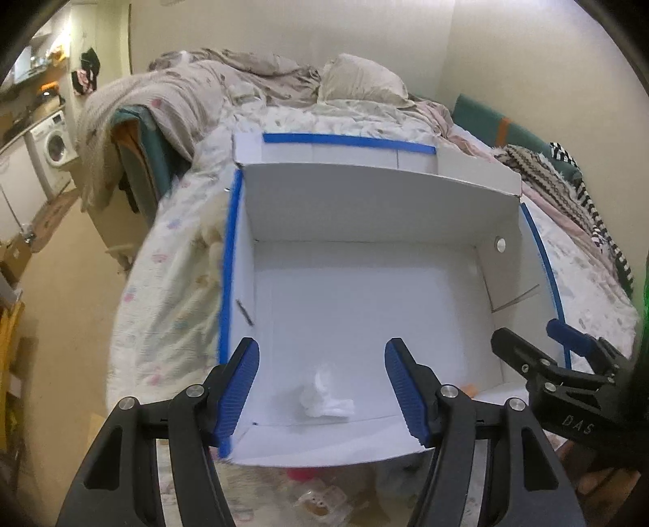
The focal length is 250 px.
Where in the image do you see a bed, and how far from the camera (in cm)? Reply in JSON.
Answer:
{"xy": [175, 284], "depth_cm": 28.7}

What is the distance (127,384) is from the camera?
8.26 inches

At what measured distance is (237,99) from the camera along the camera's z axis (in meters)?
0.772

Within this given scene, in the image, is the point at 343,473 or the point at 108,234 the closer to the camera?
the point at 343,473

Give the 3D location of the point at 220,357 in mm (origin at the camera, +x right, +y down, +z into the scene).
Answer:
(-61, 49, 137)

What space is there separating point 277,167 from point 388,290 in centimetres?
18.8

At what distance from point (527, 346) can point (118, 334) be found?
0.417m

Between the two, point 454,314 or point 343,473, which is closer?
point 343,473

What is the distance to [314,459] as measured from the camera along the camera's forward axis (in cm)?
12.2

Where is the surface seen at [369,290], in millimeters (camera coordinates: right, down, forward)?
(57, 18, 292)

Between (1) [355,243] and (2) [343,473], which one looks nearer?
(2) [343,473]

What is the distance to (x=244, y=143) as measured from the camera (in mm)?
207

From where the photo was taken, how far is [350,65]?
83.5 centimetres

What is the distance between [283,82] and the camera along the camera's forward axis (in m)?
1.039

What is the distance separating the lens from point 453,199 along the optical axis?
0.245m

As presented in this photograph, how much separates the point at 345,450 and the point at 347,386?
0.350 ft

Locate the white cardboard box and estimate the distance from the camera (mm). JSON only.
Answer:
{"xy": [365, 292], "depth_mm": 291}

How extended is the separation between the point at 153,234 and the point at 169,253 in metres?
0.057

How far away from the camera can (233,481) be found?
0.168m
